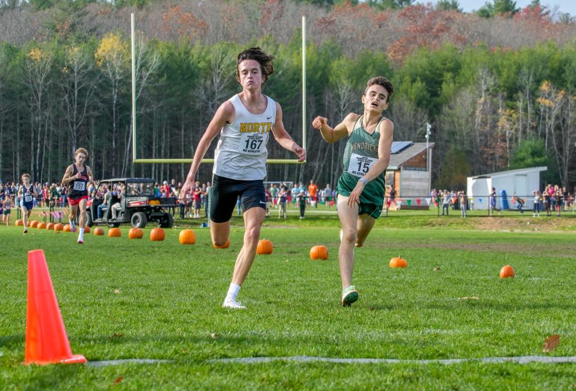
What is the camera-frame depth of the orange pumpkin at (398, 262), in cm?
1208.6
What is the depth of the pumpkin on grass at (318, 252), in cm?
1357.0
